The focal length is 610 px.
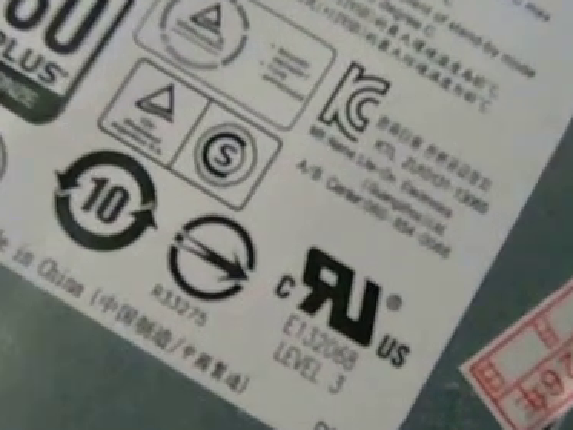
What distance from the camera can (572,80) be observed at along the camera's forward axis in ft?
0.144

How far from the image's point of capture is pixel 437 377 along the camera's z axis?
1.61 inches

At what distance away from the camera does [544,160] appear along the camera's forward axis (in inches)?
1.70

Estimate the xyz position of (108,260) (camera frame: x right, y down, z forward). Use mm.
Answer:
(-12, 3, 41)

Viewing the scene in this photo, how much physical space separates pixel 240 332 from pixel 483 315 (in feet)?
0.055

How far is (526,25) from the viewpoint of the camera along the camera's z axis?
44mm

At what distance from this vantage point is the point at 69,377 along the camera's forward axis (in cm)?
4.0

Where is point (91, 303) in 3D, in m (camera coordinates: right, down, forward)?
(-0.013, 0.006, 0.041)

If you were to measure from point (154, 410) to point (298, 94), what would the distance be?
2.4 centimetres

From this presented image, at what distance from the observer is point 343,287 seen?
0.136ft

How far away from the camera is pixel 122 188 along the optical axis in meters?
0.042

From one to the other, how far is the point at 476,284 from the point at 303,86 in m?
0.018

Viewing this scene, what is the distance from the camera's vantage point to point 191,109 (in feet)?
0.139

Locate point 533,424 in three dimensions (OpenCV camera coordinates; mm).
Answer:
(17, 14, 41)

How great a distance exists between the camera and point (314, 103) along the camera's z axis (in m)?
0.043
